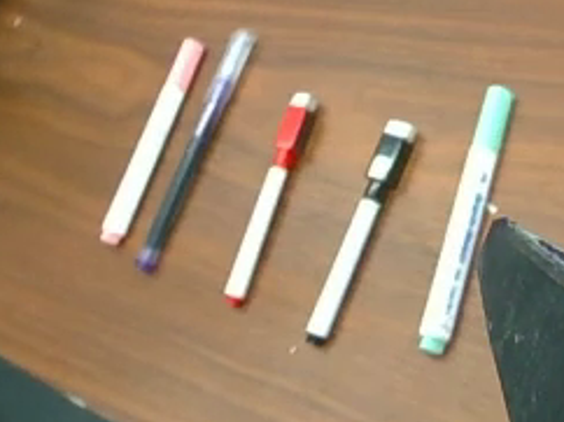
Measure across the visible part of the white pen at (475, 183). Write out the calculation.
True span ≈ 12.3 cm
Edges: (430, 353), (501, 88)
Span in the image = √((501 − 430)² + (353 − 88)²) = 274 px
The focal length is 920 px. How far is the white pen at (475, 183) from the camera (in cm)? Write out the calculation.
Depth = focal length × true span ÷ span in the image = 920 × 12.3 ÷ 274 = 41.3 cm
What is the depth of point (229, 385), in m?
0.437
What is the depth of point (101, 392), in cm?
47.2
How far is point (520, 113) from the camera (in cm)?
41.5
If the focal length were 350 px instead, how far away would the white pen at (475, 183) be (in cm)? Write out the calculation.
Depth = focal length × true span ÷ span in the image = 350 × 12.3 ÷ 274 = 15.7 cm
